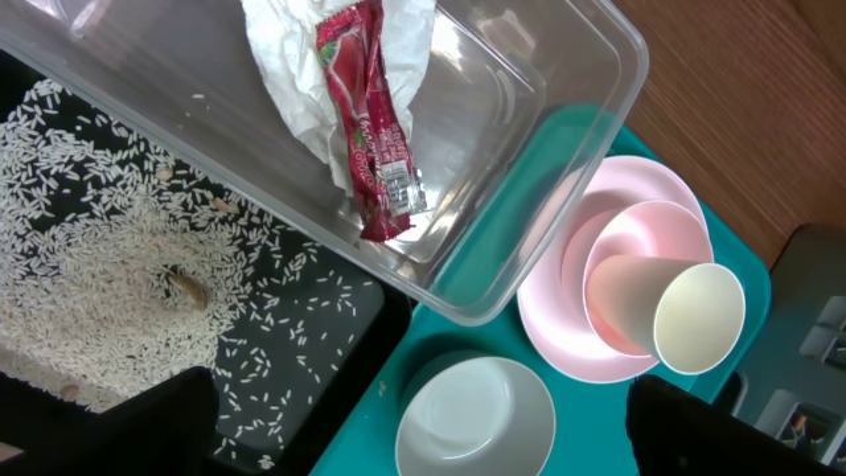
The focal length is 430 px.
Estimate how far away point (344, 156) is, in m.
0.26
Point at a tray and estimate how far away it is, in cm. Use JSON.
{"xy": [591, 451], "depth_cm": 38.8}
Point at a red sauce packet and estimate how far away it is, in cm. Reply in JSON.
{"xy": [386, 185], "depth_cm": 27.0}
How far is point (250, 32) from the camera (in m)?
0.24
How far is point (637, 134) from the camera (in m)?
0.36
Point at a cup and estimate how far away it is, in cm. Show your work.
Position in the image: (670, 302)
Opposite edges: (659, 359), (670, 259)
Span in the image = √((670 − 659)² + (359 − 259)²) = 101 px
Physical span ≈ 6.6 cm
Depth = focal length × physical span / span in the image = 430 × 6.6 / 101 = 28.1 cm
